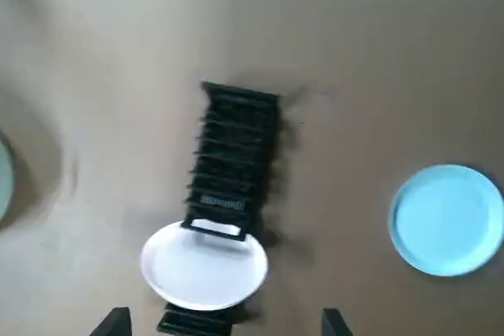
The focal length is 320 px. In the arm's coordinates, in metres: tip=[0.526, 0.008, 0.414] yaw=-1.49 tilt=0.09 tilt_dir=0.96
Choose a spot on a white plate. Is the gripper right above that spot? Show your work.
White plate: pixel (199, 272)
Spot straight below the gripper: (258, 214)
Error right in the picture ≈ -0.085 m
Error up in the picture ≈ -0.077 m
Picture right, in the arm's axes = (cos(yaw), sin(yaw)) = (cos(-1.49), sin(-1.49)) = (0.081, -0.997)
Picture up, in the arm's axes = (-sin(yaw), cos(yaw)) = (0.997, 0.081)
Move = error right × picture right + error up × picture up = -0.085 × (0.081, -0.997) + (-0.077) × (0.997, 0.081) = (-0.084, 0.079) m
Target = tip + move = (0.526, 0.008) + (-0.084, 0.079) = (0.442, 0.087) m
Distance to move = √((-0.084)² + 0.079²) = 0.115 m
Lined up (within 0.02 m)? 0.115 ≥ 0.02, so no
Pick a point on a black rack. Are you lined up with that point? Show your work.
Black rack: pixel (234, 152)
Spot straight below the gripper: (258, 214)
Error right in the picture ≈ -0.037 m
Error up in the picture ≈ 0.104 m
Picture right, in the arm's axes = (cos(yaw), sin(yaw)) = (cos(-1.49), sin(-1.49)) = (0.081, -0.997)
Picture up, in the arm's axes = (-sin(yaw), cos(yaw)) = (0.997, 0.081)
Move = error right × picture right + error up × picture up = -0.037 × (0.081, -0.997) + 0.104 × (0.997, 0.081) = (0.101, 0.045) m
Target = tip + move = (0.526, 0.008) + (0.101, 0.045) = (0.627, 0.053) m
Distance to move = √(0.101² + 0.045²) = 0.111 m
Lined up (within 0.02 m)? 0.111 ≥ 0.02, so no
